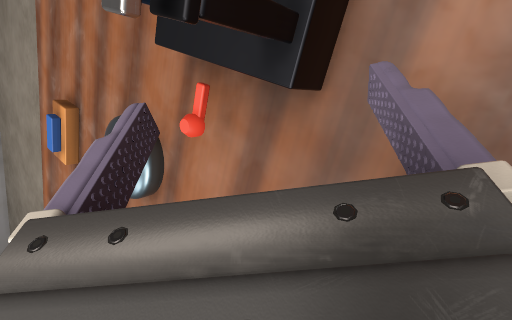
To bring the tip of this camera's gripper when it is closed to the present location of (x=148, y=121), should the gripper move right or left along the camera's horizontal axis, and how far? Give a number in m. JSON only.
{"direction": "left", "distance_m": 0.055}

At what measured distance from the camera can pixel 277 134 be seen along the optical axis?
0.824 ft

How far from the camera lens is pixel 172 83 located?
325mm

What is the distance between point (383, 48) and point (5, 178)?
218.51 inches

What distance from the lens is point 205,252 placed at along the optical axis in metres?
0.06

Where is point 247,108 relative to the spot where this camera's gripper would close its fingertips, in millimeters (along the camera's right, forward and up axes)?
(-7, 117, 17)

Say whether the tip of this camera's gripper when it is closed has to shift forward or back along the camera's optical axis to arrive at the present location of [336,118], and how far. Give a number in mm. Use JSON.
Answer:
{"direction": "forward", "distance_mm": 67}

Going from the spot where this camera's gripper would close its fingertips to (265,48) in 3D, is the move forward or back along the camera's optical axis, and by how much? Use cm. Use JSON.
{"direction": "forward", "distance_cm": 4.3}

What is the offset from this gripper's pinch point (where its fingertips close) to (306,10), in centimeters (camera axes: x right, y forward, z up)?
(3.0, 2.2, 5.7)

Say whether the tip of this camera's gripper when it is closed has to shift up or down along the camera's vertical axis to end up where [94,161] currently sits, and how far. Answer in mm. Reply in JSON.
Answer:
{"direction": "down", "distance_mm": 31}

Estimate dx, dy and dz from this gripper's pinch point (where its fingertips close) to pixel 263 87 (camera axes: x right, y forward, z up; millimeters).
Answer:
(7, 103, 32)

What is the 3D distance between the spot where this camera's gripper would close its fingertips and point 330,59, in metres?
0.09

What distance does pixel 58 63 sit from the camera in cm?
50.0

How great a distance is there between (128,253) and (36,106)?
375.0 centimetres

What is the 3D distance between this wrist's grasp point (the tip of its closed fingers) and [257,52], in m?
0.06

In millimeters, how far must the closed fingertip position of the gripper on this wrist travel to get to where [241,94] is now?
123

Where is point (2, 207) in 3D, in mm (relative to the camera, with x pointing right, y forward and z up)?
(-3830, 4430, -718)

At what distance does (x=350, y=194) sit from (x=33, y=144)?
4.07 m

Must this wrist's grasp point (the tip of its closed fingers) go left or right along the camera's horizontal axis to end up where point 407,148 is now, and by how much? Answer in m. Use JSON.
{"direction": "right", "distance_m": 0.053}

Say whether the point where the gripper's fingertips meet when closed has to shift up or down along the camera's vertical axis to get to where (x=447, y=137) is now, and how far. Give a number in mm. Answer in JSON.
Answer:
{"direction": "down", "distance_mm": 23}
